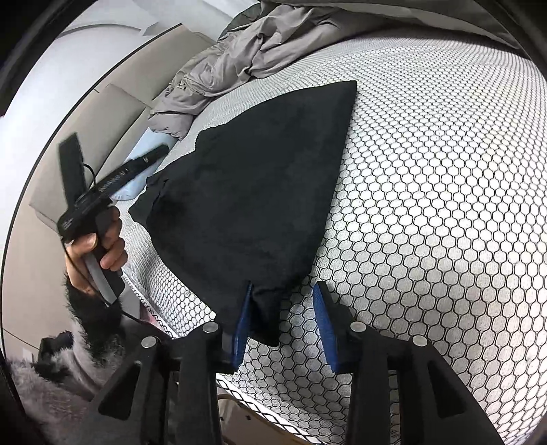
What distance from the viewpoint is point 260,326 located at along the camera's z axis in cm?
14.1

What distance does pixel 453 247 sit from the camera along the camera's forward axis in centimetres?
10.3

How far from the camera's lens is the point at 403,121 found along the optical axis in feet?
0.576

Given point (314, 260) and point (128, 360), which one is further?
point (314, 260)

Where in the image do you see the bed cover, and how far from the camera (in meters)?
(427, 205), 0.128 meters

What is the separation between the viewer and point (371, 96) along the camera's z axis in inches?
8.85

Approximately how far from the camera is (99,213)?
18.7 centimetres

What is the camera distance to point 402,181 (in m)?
0.149

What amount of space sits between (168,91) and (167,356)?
1243mm

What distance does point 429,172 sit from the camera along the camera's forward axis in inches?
5.37

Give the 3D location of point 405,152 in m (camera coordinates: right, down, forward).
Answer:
(0.117, -0.072, 0.159)

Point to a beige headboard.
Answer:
[113,102]

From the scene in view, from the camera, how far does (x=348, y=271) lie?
0.145 m

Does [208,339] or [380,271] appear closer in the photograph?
[208,339]

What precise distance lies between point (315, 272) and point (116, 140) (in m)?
1.496

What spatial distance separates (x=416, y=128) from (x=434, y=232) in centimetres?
11.8

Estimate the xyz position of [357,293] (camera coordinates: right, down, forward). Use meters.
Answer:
(0.054, 0.042, 0.133)

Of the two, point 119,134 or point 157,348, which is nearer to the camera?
point 157,348

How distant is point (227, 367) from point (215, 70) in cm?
101.1

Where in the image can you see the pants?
[259,191]

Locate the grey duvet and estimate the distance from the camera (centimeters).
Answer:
[232,65], 64.2 centimeters
